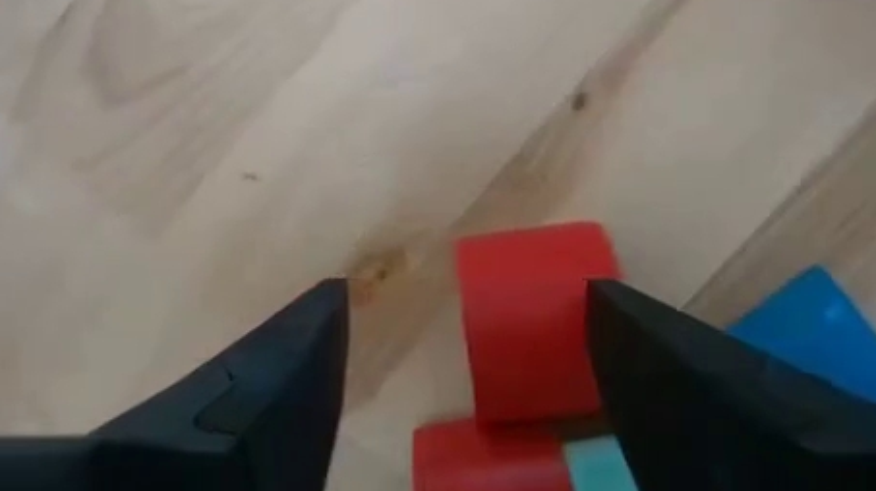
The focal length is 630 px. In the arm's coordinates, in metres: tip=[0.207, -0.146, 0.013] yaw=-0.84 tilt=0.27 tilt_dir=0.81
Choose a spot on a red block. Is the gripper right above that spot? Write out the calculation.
Red block: pixel (525, 269)
Where the gripper would land: (458, 300)
Offset right in the image: about 0.012 m
Offset up in the image: about 0.006 m
Image right, in the arm's axes = (cos(yaw), sin(yaw)) = (cos(-0.84), sin(-0.84)) = (0.667, -0.745)
Image up, in the arm's axes = (-sin(yaw), cos(yaw)) = (0.745, 0.667)
Move = offset right * image right + offset up * image up = 0.012 * (0.667, -0.745) + 0.006 * (0.745, 0.667) = (0.012, -0.005) m
Target = tip + move = (0.207, -0.146) + (0.012, -0.005) = (0.219, -0.151) m
Distance to move = sqrt(0.012^2 + (-0.005)^2) = 0.013 m
Lined up (within 0.02 m)? 0.013 < 0.02, so yes
